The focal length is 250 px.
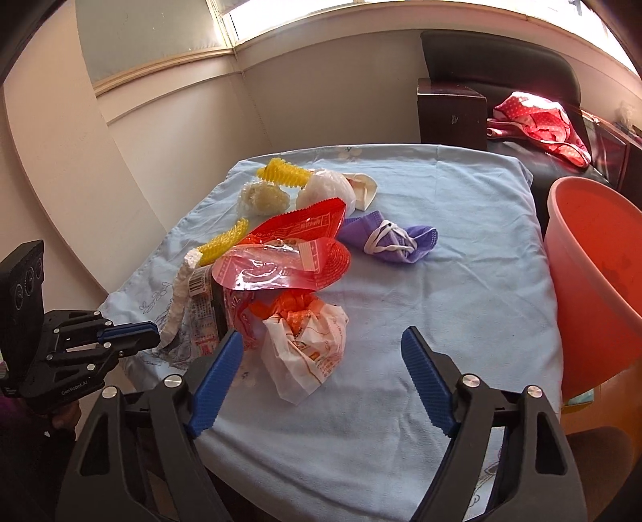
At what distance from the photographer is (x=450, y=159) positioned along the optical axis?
1.005ft

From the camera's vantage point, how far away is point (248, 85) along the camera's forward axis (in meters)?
1.150

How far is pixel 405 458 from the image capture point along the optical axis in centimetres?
9.7

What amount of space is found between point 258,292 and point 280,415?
8.3 centimetres

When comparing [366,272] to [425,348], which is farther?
[366,272]

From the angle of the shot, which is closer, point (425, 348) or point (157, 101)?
point (425, 348)

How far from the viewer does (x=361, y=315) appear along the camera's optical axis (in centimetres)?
17.9

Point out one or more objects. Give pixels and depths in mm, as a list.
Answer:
- crumpled wrapper (309, 345): 131 mm

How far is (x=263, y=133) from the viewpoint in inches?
54.47

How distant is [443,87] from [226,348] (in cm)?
84.6

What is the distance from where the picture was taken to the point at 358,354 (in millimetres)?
156

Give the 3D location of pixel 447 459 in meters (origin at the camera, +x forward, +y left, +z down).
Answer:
(0.041, -0.031, 0.048)

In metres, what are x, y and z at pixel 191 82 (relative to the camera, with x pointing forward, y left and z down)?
(0.803, 0.617, -0.862)

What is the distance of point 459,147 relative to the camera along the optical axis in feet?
0.997

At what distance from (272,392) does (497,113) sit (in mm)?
1006

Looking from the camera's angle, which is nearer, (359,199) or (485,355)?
(485,355)

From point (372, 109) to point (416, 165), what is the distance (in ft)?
3.449

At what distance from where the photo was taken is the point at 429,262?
198 mm
